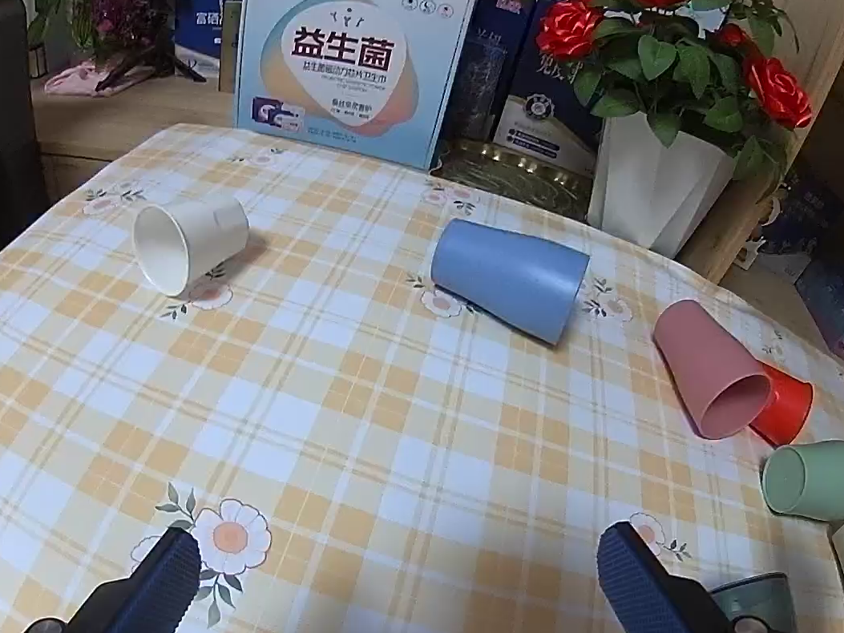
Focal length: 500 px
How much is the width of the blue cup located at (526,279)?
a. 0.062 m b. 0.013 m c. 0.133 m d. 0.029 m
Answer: a. 0.062 m
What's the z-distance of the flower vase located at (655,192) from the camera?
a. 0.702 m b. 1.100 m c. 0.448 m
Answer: c. 0.448 m
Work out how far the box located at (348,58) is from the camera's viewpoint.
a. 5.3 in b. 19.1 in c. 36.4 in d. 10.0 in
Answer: b. 19.1 in
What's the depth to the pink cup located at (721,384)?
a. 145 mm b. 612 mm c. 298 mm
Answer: c. 298 mm
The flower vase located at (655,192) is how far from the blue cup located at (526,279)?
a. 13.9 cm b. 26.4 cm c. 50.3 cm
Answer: b. 26.4 cm
